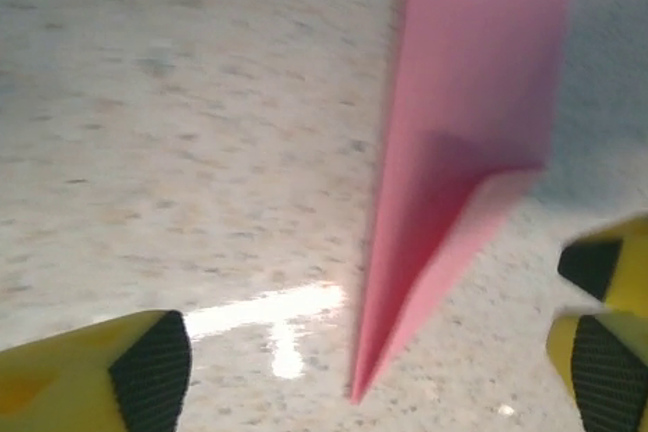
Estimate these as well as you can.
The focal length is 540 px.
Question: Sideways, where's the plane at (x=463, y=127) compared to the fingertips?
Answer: 1.3 inches to the right

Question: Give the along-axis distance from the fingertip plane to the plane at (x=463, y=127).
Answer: 5.2 inches

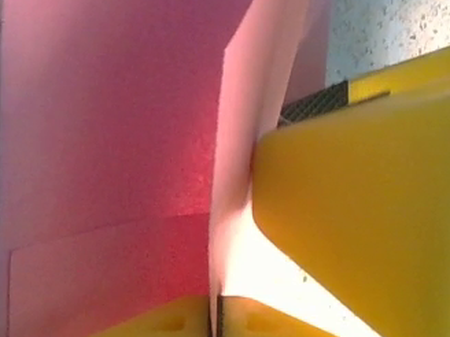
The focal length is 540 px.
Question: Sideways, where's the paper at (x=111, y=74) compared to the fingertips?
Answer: 0.7 inches to the left

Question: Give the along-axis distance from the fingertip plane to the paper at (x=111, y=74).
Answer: 0.7 inches

